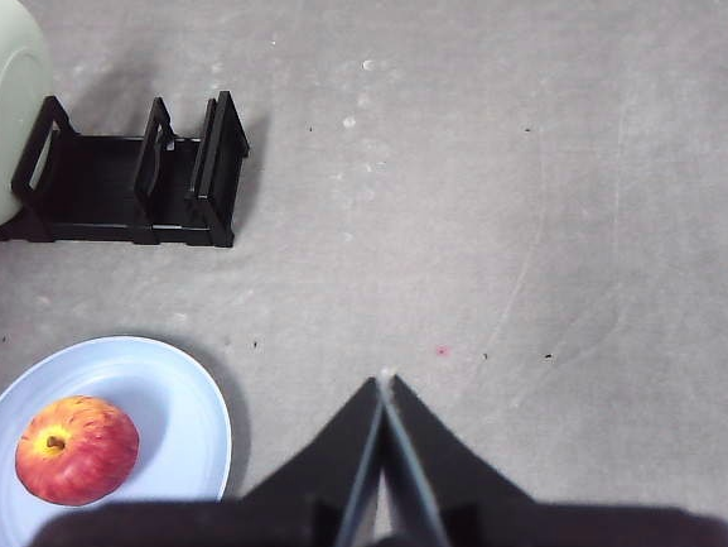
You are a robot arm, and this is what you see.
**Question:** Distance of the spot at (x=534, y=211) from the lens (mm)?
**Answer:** 543 millimeters

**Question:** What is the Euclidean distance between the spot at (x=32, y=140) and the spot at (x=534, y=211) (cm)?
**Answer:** 45.5 centimeters

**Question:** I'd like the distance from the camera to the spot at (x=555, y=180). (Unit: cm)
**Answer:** 55.9 centimeters

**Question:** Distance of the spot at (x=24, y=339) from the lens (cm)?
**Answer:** 50.4 centimeters

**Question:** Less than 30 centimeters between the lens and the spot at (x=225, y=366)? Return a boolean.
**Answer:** False

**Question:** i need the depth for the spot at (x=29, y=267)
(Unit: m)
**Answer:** 0.537 meters

